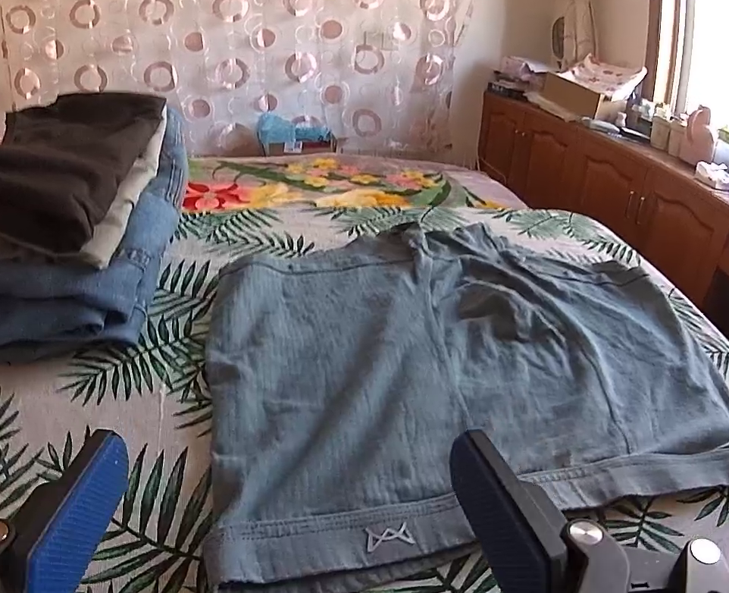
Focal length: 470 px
how about the surface at (164, 440), is it farther than 50 centimetres from the camera
Yes or no?
Answer: no
Does the surface at (126, 256) fall at a range of less than 40 centimetres from the camera? Yes or no?
Answer: yes
I'm trying to figure out if the surface at (20, 315) or the surface at (254, 26) is closer to the camera. Which?
Answer: The surface at (20, 315) is nearer.
